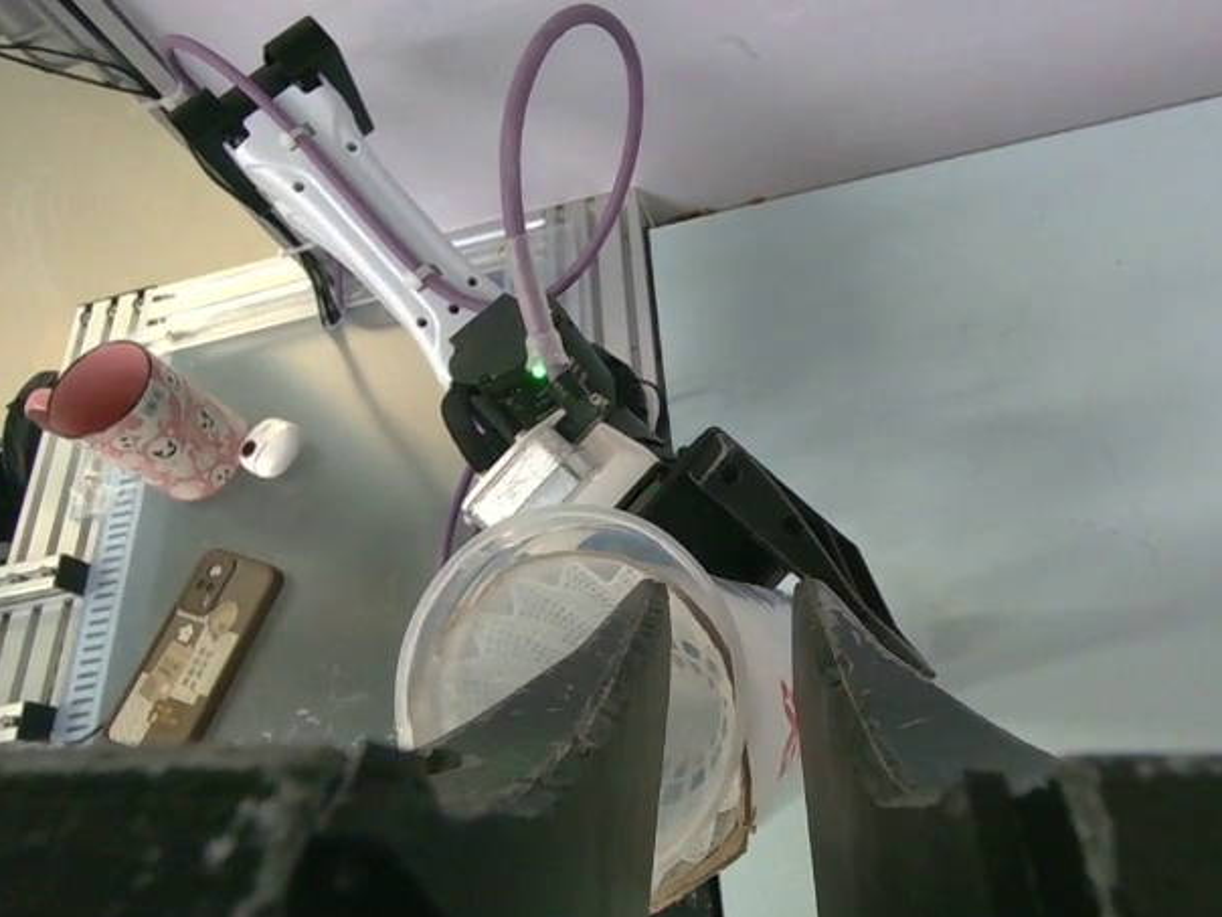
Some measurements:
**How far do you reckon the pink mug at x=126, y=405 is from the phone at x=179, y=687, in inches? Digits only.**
8.4

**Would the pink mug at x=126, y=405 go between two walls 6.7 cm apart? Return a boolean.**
False

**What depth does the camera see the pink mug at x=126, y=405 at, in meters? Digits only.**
0.641

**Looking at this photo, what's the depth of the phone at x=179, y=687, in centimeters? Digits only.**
65.1

